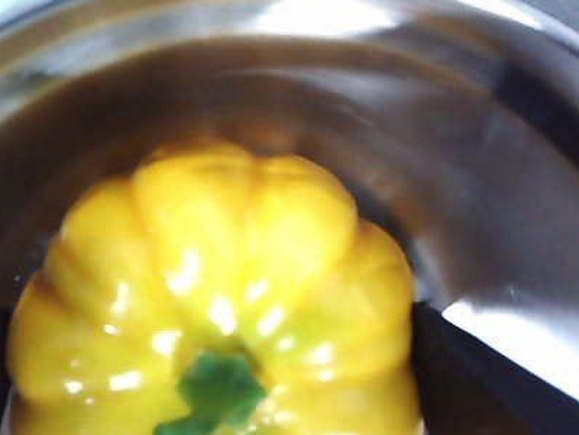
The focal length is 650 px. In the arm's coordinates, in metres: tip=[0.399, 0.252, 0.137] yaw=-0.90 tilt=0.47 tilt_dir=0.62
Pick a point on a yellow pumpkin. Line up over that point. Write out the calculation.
Yellow pumpkin: at (212, 276)
Where the gripper would land: (215, 328)
Offset right in the picture ≈ -0.003 m
Offset up in the picture ≈ 0.011 m
Picture right, in the arm's axes = (cos(yaw), sin(yaw)) = (cos(-0.90), sin(-0.90)) = (0.622, -0.783)
Picture up, in the arm's axes = (-sin(yaw), cos(yaw)) = (0.783, 0.622)
Move = offset right × picture right + offset up × picture up = -0.003 × (0.622, -0.783) + 0.011 × (0.783, 0.622) = (0.007, 0.009) m
Target = tip + move = (0.399, 0.252) + (0.007, 0.009) = (0.406, 0.261) m
Length of the move = √(0.007² + 0.009²) = 0.011 m
Lined up already (within 0.02 m)? 0.011 < 0.02, so yes
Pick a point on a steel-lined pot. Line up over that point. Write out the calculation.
Steel-lined pot: at (170, 44)
Where the gripper would land: (215, 328)
Offset right in the picture ≈ -0.009 m
Offset up in the picture ≈ 0.047 m
Picture right, in the arm's axes = (cos(yaw), sin(yaw)) = (cos(-0.90), sin(-0.90)) = (0.622, -0.783)
Picture up, in the arm's axes = (-sin(yaw), cos(yaw)) = (0.783, 0.622)
Move = offset right × picture right + offset up × picture up = -0.009 × (0.622, -0.783) + 0.047 × (0.783, 0.622) = (0.031, 0.036) m
Target = tip + move = (0.399, 0.252) + (0.031, 0.036) = (0.430, 0.288) m
Length of the move = √(0.031² + 0.036²) = 0.048 m
Lined up already (within 0.02 m)? 0.048 ≥ 0.02, so no
